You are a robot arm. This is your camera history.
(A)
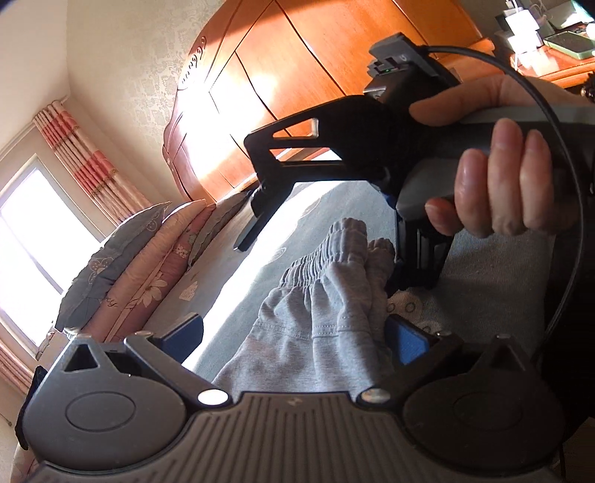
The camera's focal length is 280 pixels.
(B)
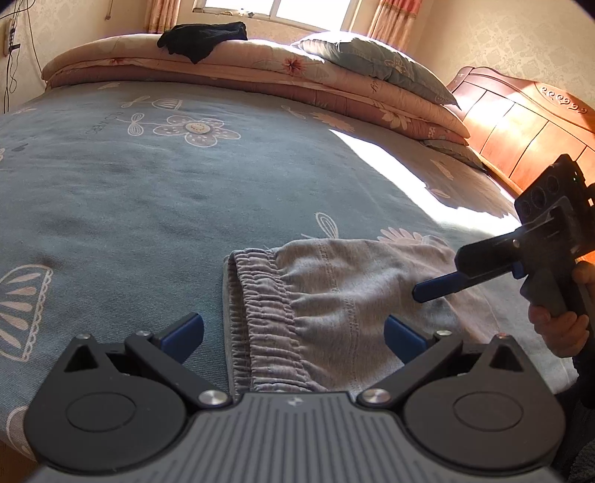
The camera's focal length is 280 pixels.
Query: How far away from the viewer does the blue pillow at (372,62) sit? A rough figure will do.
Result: 842 millimetres
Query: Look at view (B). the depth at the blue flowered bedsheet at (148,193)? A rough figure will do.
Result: 317 millimetres
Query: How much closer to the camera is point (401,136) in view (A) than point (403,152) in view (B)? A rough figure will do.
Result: 662 millimetres
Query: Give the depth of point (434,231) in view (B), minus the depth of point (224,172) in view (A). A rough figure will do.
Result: -772 millimetres
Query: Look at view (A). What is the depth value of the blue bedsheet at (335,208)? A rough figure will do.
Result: 439 millimetres
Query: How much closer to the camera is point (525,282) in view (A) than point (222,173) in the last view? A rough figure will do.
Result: 258 millimetres
